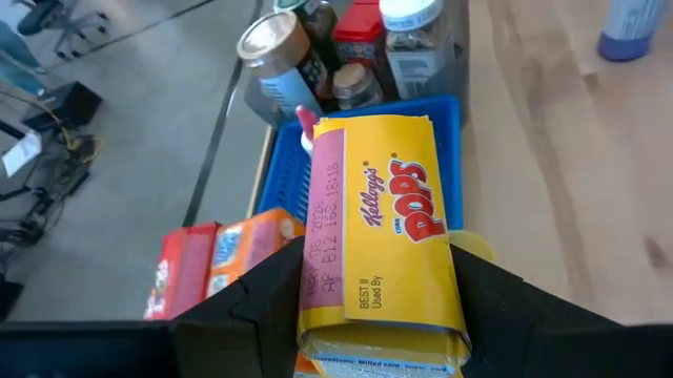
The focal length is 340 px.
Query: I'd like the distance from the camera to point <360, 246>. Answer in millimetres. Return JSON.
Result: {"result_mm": 85}
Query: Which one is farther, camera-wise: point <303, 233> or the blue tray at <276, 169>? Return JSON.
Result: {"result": "blue tray at <276, 169>"}
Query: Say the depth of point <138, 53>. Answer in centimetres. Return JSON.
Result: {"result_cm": 294}
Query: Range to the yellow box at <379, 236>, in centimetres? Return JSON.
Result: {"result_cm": 9}
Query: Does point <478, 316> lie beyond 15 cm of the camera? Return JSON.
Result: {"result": false}
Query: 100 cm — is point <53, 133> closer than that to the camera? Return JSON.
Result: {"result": false}
